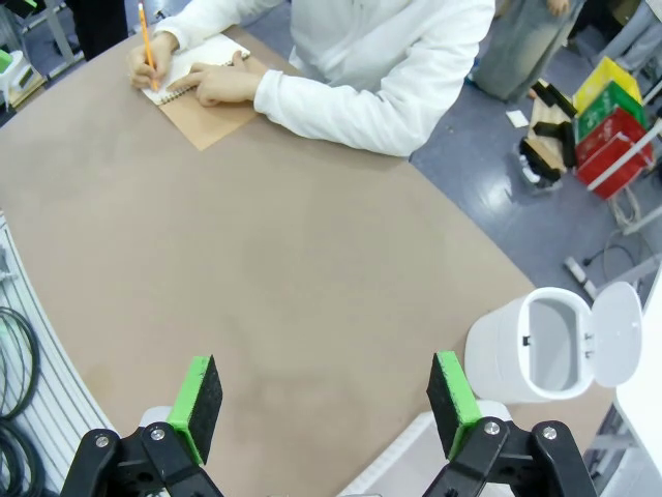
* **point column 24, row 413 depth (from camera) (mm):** 489
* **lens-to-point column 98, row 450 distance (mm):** 73
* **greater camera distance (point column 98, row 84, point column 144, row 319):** point column 98, row 84
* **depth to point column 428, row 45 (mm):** 507
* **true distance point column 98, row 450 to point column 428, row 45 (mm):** 611
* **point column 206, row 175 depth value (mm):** 545
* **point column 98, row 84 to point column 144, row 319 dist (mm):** 497
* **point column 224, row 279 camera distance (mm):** 493
